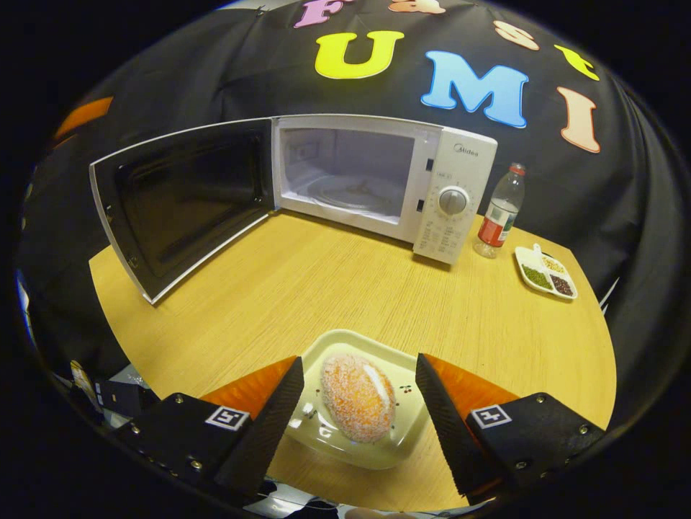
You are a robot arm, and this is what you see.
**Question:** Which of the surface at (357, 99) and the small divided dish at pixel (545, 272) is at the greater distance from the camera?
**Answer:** the surface at (357, 99)

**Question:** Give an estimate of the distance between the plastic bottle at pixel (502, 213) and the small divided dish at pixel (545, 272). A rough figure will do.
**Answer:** approximately 185 mm

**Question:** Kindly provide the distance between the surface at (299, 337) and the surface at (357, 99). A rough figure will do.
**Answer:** approximately 783 mm

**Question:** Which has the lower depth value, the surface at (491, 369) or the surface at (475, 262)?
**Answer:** the surface at (491, 369)

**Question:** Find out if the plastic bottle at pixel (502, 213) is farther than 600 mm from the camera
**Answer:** nope

